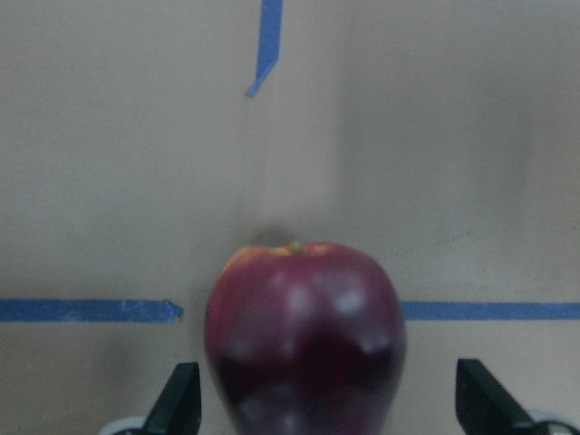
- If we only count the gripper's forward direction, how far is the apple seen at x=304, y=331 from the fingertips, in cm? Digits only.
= 1.3
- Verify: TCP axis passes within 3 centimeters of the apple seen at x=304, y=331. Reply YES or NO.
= YES
